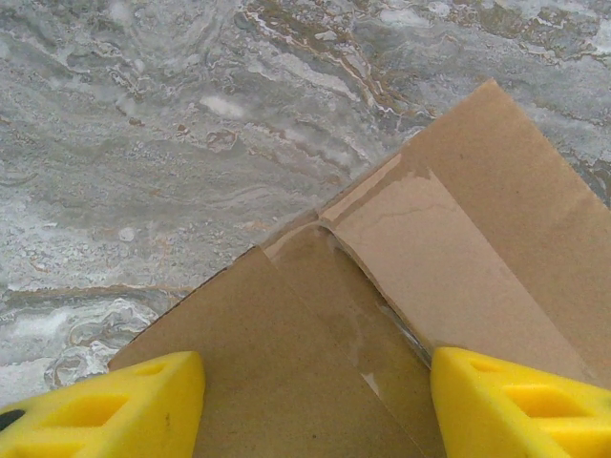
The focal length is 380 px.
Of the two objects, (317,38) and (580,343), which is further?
(317,38)

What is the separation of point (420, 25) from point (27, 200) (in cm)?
32.0

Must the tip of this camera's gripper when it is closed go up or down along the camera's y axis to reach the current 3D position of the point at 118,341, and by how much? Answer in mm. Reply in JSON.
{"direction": "down", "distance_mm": 40}

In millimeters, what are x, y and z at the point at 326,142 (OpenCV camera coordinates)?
(12, -64, 275)

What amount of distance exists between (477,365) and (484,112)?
67 mm

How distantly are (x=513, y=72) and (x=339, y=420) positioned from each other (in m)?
0.300

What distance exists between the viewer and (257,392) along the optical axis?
0.309 ft

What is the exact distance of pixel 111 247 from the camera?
10.21 inches

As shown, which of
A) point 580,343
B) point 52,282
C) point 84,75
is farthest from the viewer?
point 84,75

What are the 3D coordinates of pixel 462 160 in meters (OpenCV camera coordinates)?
(0.041, -0.019, 0.101)

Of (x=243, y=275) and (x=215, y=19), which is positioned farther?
(x=215, y=19)

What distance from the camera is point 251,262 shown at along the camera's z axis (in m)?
0.098

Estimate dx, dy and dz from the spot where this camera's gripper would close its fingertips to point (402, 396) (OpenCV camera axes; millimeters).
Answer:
(22, 8, 3)

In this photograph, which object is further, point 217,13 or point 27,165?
point 217,13

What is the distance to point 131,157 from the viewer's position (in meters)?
0.269

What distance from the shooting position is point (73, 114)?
27.1 cm

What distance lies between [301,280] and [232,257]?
0.173 meters

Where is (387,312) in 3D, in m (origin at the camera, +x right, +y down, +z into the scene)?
(0.020, 0.021, 0.096)

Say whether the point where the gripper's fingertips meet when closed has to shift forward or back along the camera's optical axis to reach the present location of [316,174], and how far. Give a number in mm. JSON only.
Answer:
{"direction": "forward", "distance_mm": 179}

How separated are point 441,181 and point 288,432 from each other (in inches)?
2.99

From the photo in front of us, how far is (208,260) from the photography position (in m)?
0.261

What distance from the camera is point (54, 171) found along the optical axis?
26.5 centimetres

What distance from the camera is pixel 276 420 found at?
0.094m

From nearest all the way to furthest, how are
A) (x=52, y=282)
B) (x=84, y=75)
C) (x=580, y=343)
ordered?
1. (x=580, y=343)
2. (x=52, y=282)
3. (x=84, y=75)

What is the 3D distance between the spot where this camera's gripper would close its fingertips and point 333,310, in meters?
0.015

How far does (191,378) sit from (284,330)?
24 millimetres

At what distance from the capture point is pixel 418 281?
0.314 feet
